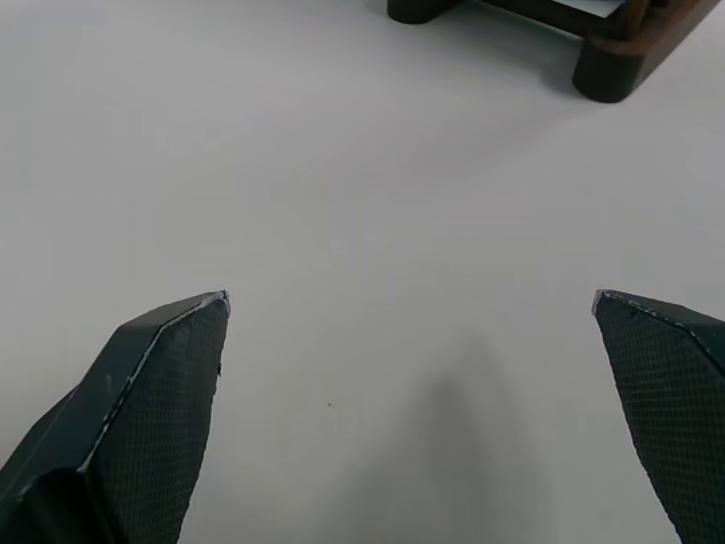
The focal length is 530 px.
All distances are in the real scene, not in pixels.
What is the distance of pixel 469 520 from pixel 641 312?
0.051 m

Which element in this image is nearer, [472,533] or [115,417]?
[115,417]

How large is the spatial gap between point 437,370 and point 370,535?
0.039 m

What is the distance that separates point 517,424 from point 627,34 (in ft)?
0.502

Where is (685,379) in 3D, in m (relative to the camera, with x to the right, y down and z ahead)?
(0.045, 0.015, 0.074)

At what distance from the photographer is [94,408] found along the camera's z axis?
0.061m

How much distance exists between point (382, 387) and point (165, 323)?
0.192 feet

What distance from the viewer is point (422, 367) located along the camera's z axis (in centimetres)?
12.4

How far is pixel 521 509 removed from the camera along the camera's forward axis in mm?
103

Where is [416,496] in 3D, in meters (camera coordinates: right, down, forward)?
(0.011, 0.045, 0.105)

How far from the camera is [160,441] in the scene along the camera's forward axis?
7.0 centimetres

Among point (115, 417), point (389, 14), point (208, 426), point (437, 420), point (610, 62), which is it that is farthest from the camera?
point (389, 14)

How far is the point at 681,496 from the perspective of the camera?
0.250 ft

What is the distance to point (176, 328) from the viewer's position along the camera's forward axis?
78 millimetres

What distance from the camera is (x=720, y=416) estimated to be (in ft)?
0.220

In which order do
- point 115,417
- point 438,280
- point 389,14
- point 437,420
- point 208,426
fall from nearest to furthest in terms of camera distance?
1. point 115,417
2. point 208,426
3. point 437,420
4. point 438,280
5. point 389,14

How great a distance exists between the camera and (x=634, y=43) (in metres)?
0.190

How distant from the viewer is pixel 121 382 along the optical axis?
0.211 feet

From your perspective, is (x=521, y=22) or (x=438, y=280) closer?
(x=438, y=280)

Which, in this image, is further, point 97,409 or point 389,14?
point 389,14

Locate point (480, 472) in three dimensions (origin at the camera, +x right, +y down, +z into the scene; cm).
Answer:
(2.4, 4.1, 10.9)

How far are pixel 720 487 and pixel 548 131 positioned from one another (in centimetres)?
14.2
